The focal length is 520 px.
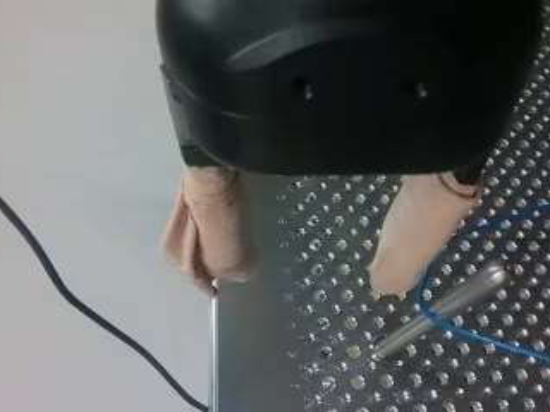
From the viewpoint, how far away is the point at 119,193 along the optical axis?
389mm

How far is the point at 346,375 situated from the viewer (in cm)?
34.3

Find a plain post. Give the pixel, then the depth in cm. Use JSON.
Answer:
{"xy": [444, 308], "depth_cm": 25.8}

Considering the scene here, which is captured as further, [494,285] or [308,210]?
[308,210]

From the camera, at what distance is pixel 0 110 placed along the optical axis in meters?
0.408

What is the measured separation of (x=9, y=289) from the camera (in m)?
0.348

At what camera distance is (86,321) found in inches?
13.55

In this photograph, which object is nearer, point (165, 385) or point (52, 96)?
point (165, 385)

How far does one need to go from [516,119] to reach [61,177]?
0.395m

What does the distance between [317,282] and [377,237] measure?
0.063 m

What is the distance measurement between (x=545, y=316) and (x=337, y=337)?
6.45 inches

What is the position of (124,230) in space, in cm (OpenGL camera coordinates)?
(-10.7, -1.8, -37.5)

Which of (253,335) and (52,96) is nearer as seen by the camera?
(253,335)

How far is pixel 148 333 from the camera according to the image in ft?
1.134

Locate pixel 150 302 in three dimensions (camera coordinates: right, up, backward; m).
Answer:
(-0.084, -0.066, -0.354)

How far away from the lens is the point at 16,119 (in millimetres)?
406

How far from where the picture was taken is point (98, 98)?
425 millimetres

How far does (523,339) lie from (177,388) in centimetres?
24.8
